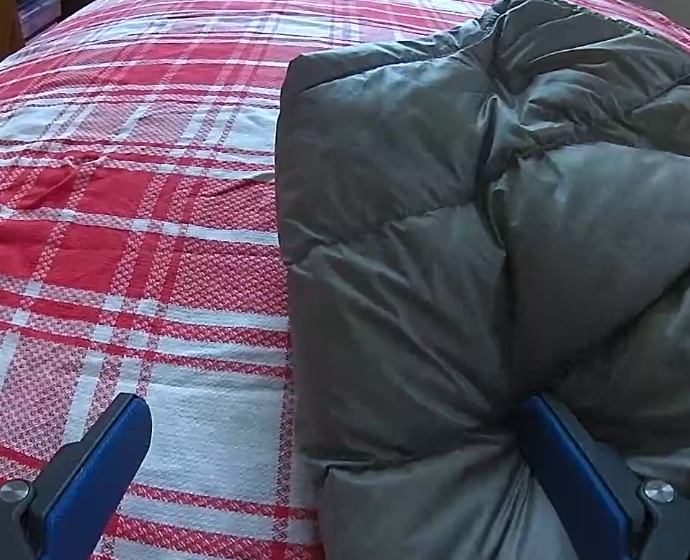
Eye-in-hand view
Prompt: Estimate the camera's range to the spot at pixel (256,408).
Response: 130 mm

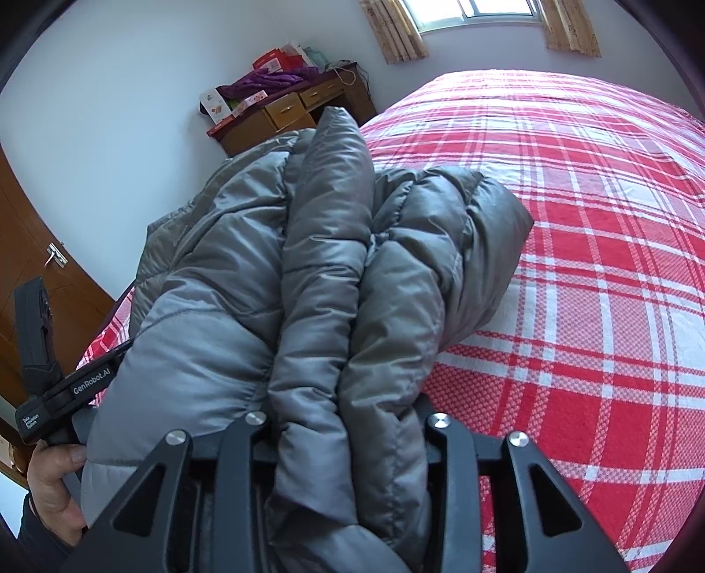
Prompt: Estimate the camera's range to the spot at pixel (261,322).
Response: 119 mm

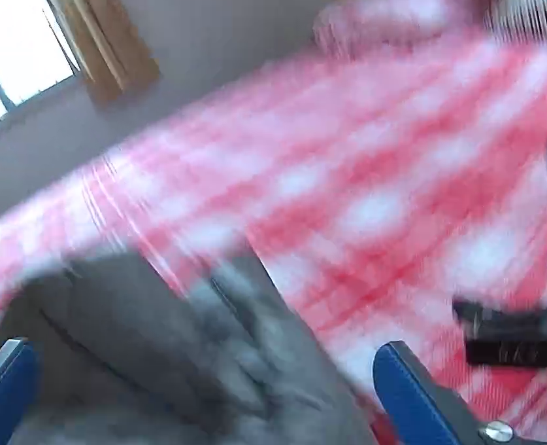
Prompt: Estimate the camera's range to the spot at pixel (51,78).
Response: 1845 mm

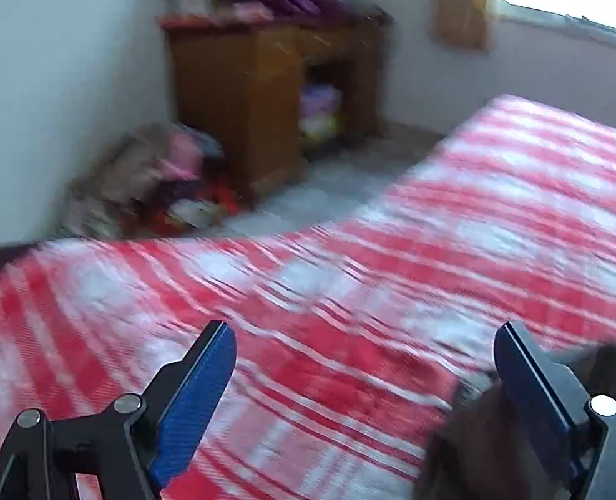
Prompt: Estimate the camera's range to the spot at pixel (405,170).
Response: 1885 mm

